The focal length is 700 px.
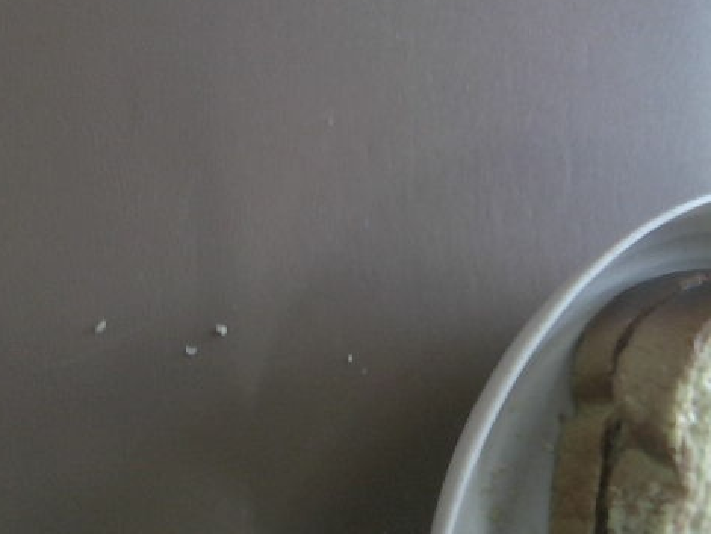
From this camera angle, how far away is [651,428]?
5.95 inches

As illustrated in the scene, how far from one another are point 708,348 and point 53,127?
15.5cm

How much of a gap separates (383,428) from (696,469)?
0.077 m

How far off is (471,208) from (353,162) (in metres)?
0.037

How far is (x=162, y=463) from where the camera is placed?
0.171 meters

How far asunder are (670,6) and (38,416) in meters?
0.219

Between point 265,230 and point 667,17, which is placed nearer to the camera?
point 265,230

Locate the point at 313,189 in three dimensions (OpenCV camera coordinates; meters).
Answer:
(-0.011, -0.020, 0.185)

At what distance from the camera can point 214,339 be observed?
0.577ft

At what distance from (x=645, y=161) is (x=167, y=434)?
0.163 meters

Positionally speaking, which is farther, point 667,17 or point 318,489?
point 667,17

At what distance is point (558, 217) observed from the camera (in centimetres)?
20.9

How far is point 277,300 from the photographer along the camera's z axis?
7.13 inches

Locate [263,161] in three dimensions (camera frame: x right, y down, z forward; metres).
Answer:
(-0.023, -0.027, 0.180)

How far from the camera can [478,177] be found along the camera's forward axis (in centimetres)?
20.0

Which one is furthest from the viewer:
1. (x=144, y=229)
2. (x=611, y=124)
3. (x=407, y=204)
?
(x=611, y=124)

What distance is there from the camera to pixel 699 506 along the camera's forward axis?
0.145 meters

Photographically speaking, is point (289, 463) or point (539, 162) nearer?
point (289, 463)

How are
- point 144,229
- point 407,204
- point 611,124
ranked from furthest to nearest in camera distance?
point 611,124
point 407,204
point 144,229

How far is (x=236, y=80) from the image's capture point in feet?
0.585

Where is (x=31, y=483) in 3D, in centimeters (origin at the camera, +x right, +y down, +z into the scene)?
(-7.4, 4.9, 16.2)

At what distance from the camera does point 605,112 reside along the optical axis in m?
0.215

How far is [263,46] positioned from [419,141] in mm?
49
